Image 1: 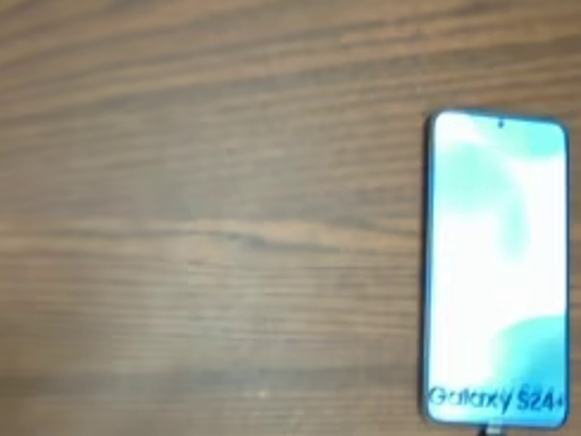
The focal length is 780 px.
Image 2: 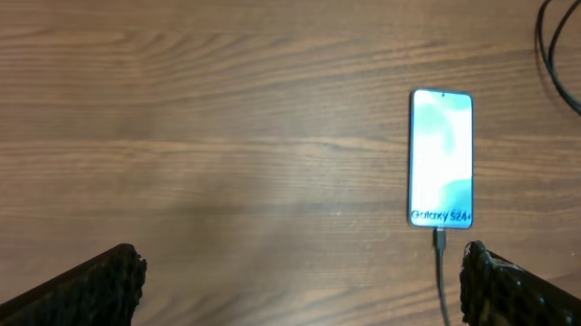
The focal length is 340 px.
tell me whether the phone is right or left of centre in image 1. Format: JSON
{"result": "right"}
